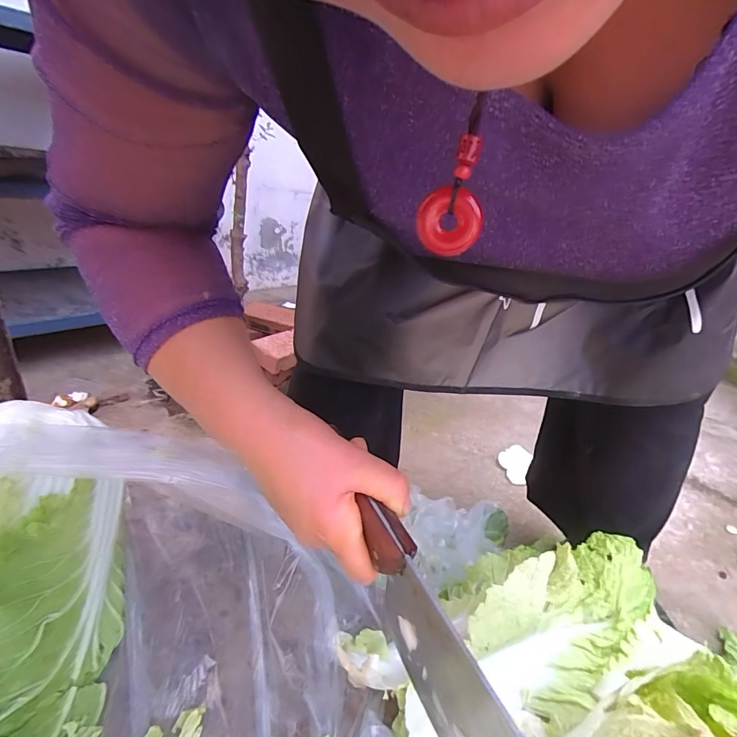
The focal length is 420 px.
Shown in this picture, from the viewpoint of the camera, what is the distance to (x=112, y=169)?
0.255 meters

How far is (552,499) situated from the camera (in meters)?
0.735

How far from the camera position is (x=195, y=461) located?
1.189ft

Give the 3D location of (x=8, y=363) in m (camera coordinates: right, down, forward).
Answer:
(-0.403, -0.006, 0.467)

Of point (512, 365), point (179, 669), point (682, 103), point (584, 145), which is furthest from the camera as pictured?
point (512, 365)

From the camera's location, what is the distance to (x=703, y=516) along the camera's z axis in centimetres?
92.6

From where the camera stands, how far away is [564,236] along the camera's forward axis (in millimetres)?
227

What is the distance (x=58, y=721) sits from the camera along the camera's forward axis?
0.315 metres

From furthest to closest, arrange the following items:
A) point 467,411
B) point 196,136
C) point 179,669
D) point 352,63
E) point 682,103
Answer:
point 467,411, point 179,669, point 196,136, point 352,63, point 682,103

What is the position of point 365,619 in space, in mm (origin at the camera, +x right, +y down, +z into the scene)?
(-3, 261, 434)

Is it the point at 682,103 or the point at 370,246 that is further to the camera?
the point at 370,246

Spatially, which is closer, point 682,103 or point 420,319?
point 682,103

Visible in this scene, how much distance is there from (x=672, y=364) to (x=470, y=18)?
49.4 cm

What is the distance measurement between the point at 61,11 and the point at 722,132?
0.925ft

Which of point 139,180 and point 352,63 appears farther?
point 139,180

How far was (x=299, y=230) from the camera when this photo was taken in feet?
7.028

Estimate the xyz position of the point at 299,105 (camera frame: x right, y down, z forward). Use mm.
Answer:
(-35, -131, 209)

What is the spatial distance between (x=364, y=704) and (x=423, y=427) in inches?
31.88

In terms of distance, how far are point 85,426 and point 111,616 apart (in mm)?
182

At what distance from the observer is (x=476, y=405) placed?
4.229 ft

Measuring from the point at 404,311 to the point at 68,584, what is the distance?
396mm

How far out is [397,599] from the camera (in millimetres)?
259

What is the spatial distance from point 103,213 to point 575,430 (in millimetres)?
685
